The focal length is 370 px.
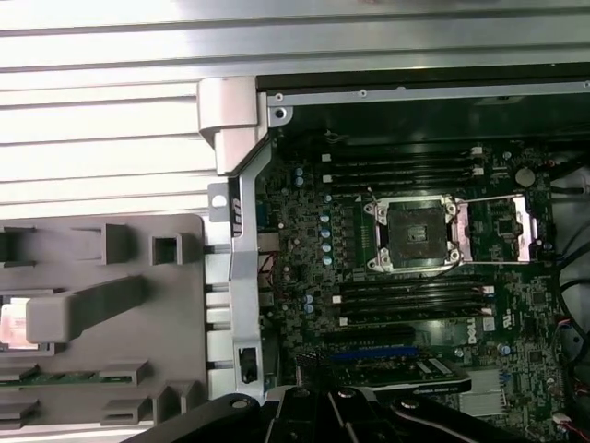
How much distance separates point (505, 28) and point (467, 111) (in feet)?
0.72

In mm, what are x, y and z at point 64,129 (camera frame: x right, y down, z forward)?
(-241, -100, 380)

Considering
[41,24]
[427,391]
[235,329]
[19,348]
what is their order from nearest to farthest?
[235,329] < [427,391] < [19,348] < [41,24]

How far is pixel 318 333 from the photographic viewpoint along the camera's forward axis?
0.36 meters

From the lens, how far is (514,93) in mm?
217

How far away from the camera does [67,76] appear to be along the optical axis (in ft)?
1.25

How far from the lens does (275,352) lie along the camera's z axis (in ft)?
1.02

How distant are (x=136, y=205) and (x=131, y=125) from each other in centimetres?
8.5

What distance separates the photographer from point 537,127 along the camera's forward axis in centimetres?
33.2

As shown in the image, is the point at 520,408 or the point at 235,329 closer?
the point at 235,329

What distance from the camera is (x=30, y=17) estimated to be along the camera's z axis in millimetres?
383

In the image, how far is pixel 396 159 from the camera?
1.196 feet

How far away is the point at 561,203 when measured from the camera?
1.261 ft

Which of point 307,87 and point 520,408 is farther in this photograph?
point 520,408

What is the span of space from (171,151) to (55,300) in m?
0.20

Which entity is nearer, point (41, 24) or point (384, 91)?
point (384, 91)

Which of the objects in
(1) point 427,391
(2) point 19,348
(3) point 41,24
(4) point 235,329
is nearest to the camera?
(4) point 235,329

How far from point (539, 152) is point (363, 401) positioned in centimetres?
37.3

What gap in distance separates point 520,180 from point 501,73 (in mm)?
186

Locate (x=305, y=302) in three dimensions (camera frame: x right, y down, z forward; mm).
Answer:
(12, 75, 357)

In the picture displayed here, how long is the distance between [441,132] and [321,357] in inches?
9.51

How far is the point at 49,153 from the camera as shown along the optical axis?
1.246ft

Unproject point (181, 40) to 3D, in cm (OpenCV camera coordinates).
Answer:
(-11.9, -19.7, 38.6)
